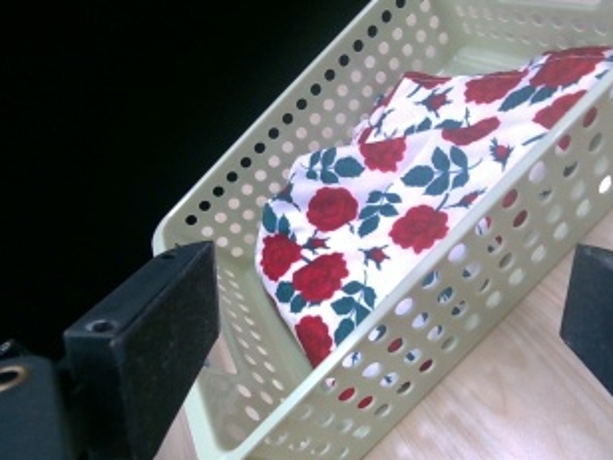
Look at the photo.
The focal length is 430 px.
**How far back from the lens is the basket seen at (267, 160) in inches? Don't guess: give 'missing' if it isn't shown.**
13 inches.

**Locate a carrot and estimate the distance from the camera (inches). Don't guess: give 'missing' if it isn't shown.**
missing

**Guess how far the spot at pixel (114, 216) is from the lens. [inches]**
38 inches.

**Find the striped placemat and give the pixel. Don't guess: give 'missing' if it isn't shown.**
missing

